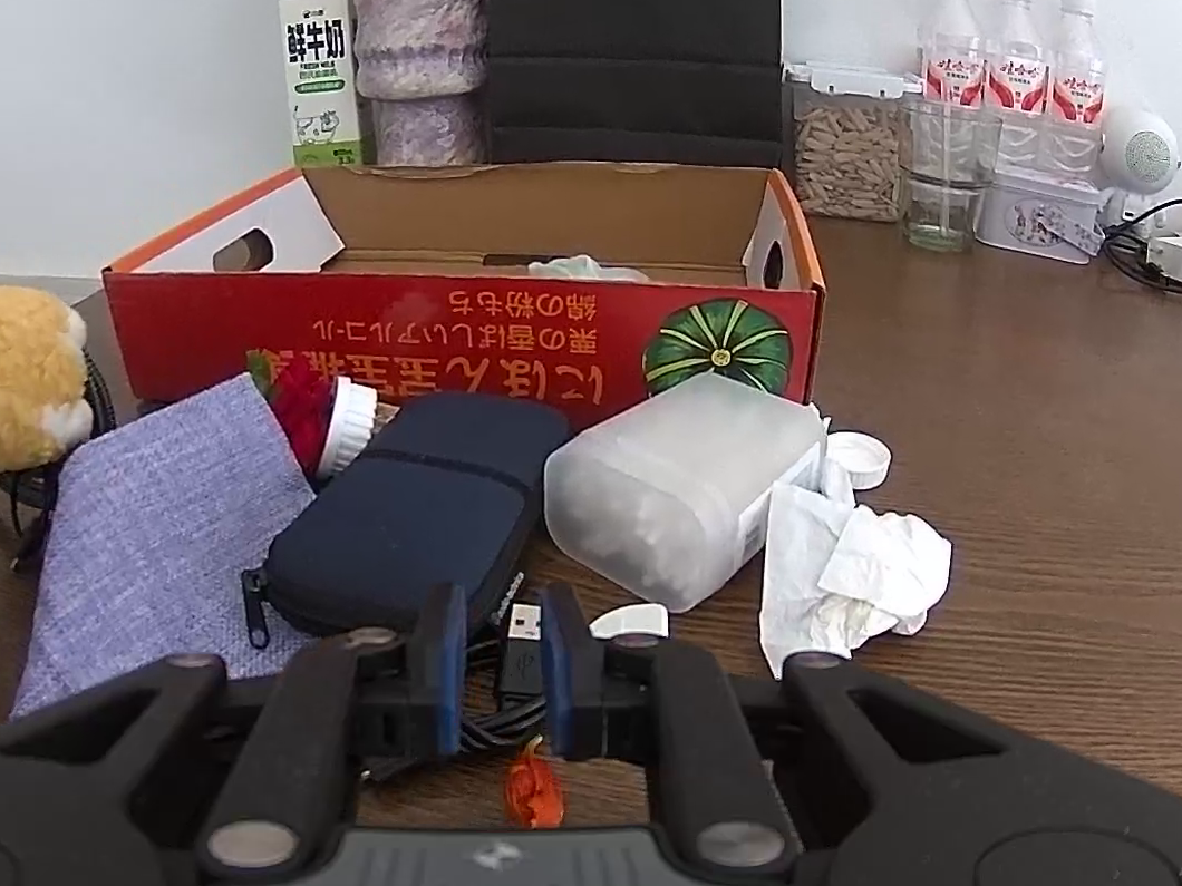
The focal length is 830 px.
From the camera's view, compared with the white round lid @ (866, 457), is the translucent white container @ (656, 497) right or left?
Left.
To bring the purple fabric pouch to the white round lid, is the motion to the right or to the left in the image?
Right.
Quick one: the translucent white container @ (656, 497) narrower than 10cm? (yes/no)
Yes.
